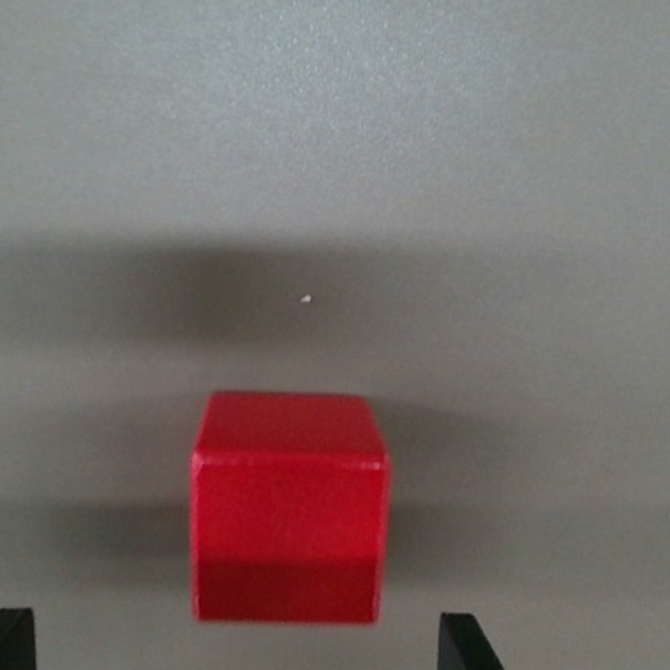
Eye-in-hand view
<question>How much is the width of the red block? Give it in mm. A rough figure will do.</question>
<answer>around 49 millimeters</answer>
